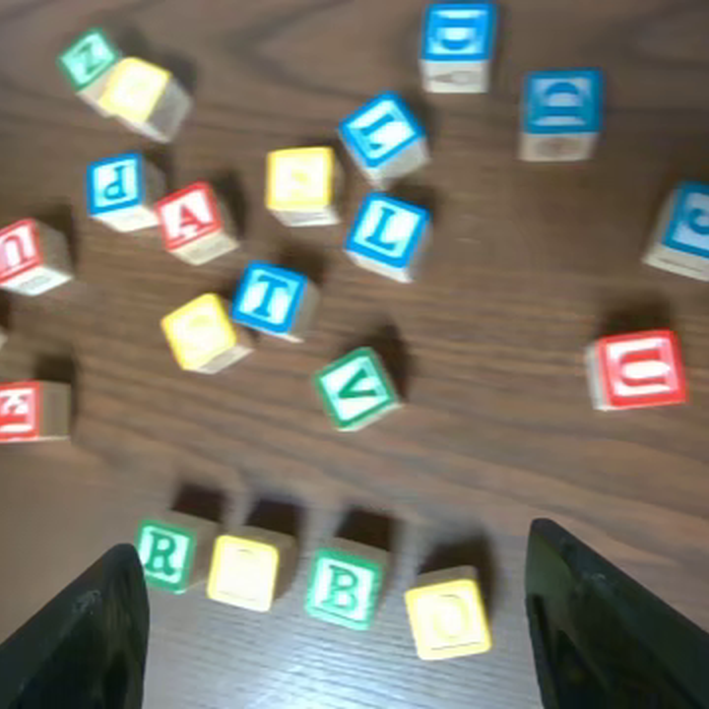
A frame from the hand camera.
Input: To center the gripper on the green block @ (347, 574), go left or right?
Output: Right.
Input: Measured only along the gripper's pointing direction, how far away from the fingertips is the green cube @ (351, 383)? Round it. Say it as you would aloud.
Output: Nineteen centimetres.
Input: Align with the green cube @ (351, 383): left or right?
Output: Right.
